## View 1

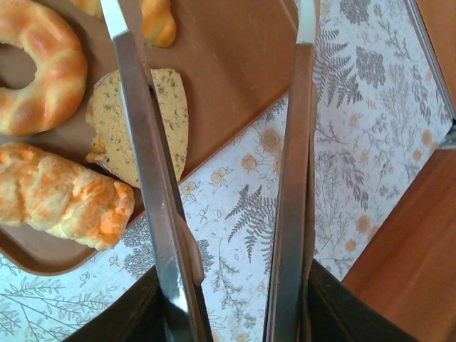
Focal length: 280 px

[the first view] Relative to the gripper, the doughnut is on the left.
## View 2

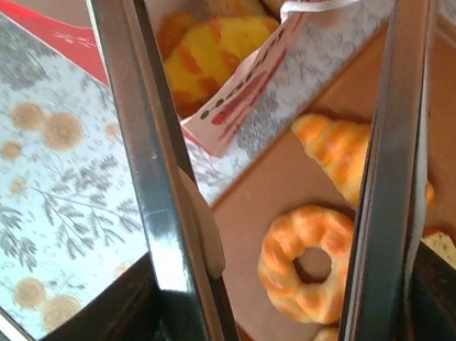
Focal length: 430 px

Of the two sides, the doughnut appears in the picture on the right.
